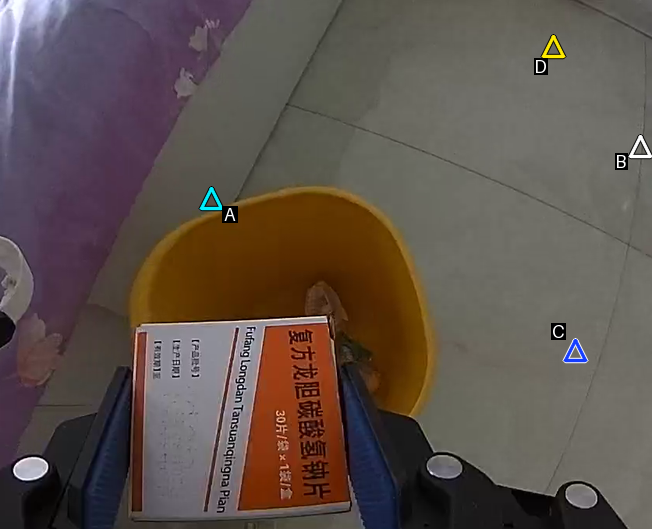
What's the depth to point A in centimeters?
69 cm
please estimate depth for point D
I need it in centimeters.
81 cm
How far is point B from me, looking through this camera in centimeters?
75 cm
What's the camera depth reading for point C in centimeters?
67 cm
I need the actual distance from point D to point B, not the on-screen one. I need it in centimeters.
26 cm
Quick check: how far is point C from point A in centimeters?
61 cm
